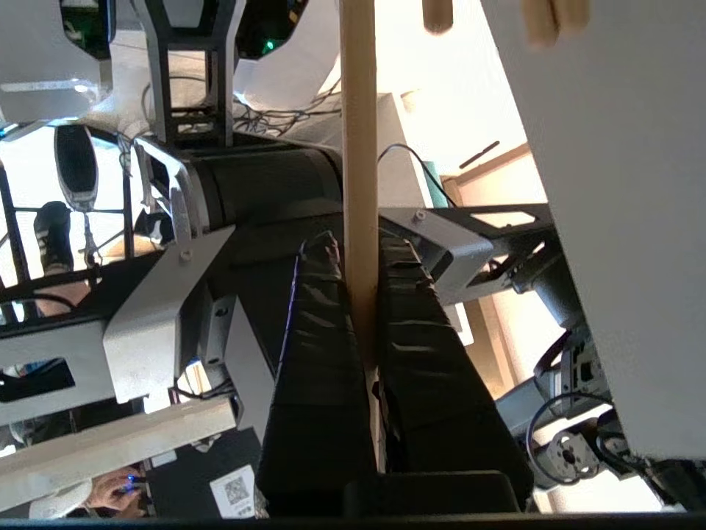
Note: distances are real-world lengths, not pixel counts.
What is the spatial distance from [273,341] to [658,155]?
0.886ft

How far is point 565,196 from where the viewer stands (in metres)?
0.148

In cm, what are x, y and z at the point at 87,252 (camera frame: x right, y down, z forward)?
(-91.6, -4.1, 155.7)

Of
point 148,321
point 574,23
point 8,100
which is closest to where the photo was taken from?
point 574,23

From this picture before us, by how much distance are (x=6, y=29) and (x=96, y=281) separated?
482 mm

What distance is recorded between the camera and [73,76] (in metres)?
0.684

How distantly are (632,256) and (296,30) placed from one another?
734 millimetres

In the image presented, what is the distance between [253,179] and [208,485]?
0.750 m

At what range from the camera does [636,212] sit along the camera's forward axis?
13.2 centimetres

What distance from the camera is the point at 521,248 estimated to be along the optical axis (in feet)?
1.679

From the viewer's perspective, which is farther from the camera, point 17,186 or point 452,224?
point 17,186

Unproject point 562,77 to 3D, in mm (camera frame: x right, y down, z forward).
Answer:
(59, -54, 143)

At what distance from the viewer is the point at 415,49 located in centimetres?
132.6

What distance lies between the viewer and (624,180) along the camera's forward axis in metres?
0.133

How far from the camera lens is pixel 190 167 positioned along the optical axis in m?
0.435

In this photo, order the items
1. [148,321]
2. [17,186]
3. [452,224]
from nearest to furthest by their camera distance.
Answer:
[148,321]
[452,224]
[17,186]

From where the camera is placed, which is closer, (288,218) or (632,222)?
(632,222)

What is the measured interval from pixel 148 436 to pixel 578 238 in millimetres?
841

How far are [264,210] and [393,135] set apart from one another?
4.012 feet

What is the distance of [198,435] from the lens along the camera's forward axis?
0.845 metres

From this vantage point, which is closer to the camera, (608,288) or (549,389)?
(608,288)

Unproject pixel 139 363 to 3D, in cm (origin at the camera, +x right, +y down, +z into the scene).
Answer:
(-16.6, 7.6, 35.3)

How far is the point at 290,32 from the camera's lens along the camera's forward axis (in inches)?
29.63
